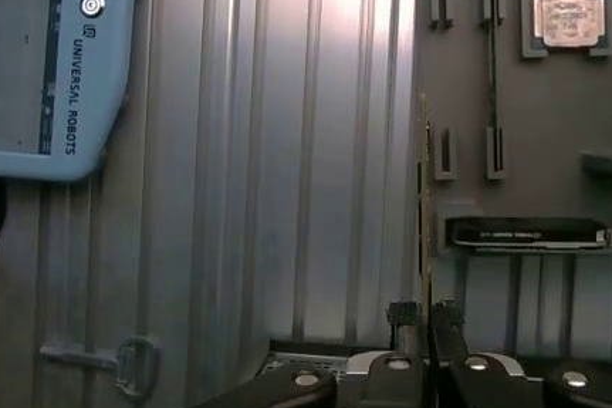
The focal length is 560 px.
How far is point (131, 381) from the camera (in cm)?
41.8
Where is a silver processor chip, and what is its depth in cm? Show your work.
Location: (570, 20)
Edge pixels: (534, 16), (604, 16)
Size in pixels = 604 - 534 = 70 px
Real size ≈ 4.9 cm
Distance = focal length * real size / size in pixels = 560 * 4.9 / 70 = 39.2 cm
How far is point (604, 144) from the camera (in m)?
0.406
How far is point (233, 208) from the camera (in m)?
0.419
